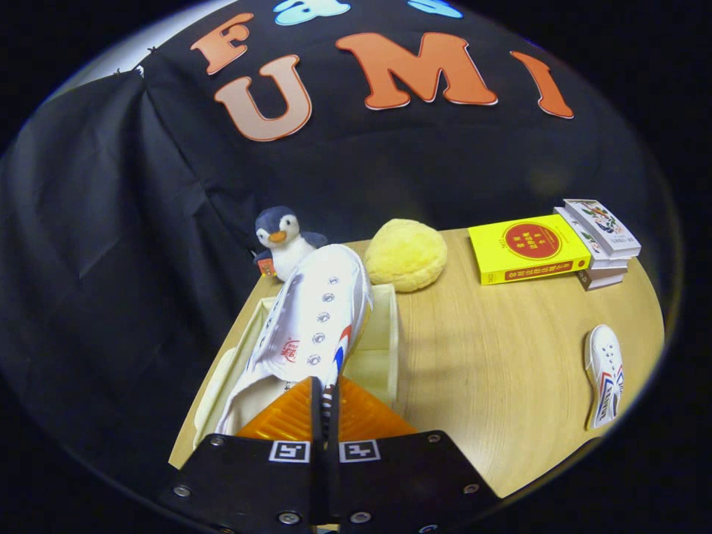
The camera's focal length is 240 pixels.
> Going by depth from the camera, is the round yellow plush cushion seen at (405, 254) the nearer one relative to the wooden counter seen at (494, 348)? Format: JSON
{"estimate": false}
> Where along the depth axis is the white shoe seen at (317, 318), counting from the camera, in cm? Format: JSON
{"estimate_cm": 16.5}
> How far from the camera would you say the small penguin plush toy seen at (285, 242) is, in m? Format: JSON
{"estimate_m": 0.524}
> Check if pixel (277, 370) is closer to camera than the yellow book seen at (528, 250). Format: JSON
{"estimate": true}
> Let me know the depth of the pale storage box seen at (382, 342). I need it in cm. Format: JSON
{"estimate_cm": 36.1}
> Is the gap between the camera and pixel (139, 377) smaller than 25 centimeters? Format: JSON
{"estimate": false}
